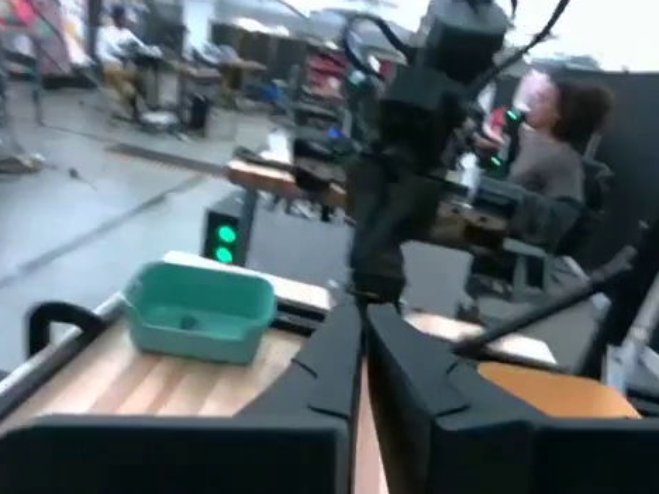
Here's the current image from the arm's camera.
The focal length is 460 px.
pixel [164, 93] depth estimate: 5.57 meters
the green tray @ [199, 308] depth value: 0.73 meters
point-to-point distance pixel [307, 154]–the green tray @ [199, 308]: 0.44 meters
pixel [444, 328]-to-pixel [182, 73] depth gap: 4.61 meters
